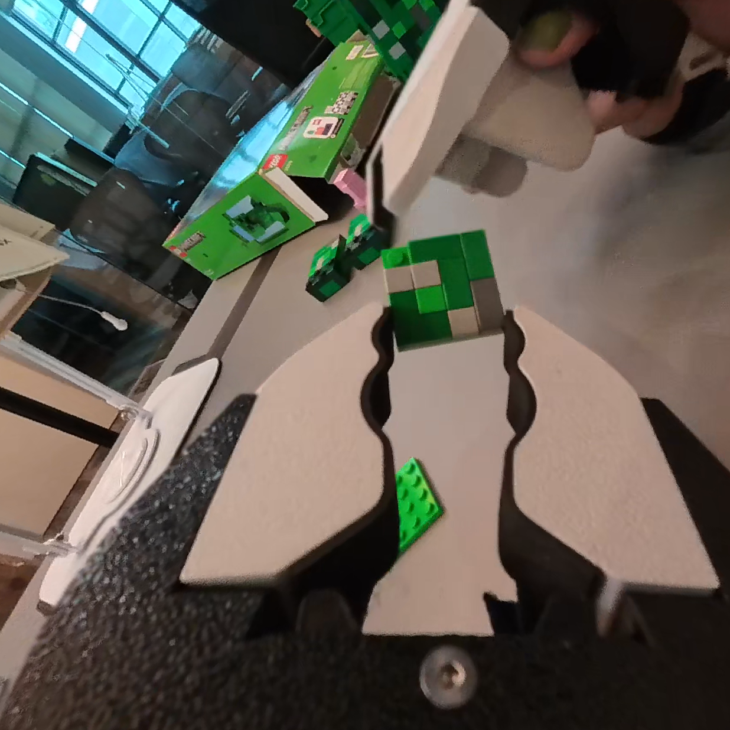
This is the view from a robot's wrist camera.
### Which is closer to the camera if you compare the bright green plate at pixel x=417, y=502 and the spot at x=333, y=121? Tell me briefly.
That would be the bright green plate at pixel x=417, y=502.

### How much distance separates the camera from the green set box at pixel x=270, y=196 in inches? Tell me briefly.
Its depth is about 19.2 inches.

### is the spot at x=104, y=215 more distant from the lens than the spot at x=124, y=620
yes

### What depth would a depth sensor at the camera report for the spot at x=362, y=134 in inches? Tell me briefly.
The depth is 18.4 inches.

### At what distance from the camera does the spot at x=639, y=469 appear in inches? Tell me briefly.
2.8 inches, roughly.

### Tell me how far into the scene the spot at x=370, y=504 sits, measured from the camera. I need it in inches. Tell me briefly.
Depth: 2.9 inches.

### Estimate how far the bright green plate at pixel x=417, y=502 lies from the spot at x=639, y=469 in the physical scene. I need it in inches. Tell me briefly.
Somewhere around 5.3 inches.

